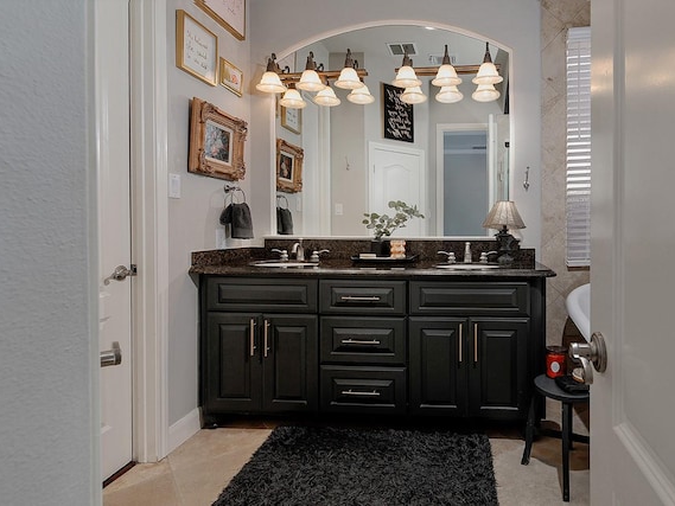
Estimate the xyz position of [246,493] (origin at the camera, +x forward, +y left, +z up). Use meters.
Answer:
(2.14, 0.37, -0.97)

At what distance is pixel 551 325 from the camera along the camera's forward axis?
3.14 metres

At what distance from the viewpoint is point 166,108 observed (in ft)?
8.23

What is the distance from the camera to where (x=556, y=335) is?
3.14 meters

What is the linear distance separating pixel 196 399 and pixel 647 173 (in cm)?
262

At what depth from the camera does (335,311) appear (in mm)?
2751

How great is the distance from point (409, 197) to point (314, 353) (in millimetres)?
1237

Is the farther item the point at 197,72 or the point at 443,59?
the point at 443,59

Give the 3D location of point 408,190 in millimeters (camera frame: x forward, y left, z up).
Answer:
(3407, -459, 405)

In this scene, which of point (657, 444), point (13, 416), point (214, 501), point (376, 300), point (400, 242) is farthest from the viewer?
point (400, 242)

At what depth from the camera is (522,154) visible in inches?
126

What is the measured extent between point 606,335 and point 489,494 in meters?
1.57

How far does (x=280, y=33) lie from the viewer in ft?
11.4

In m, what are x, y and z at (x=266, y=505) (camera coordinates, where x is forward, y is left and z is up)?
(2.04, 0.27, -0.97)

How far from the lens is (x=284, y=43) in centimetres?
348

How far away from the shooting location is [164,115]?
8.15 feet

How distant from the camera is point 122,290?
7.83 ft

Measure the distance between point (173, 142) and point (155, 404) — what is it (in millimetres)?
1247

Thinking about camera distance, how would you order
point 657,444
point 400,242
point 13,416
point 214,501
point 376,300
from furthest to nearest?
point 400,242 > point 376,300 > point 214,501 > point 657,444 > point 13,416

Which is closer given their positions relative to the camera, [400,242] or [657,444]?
[657,444]

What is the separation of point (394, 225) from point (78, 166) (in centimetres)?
293

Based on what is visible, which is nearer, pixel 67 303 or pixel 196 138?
pixel 67 303

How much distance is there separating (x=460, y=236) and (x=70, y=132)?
298 centimetres
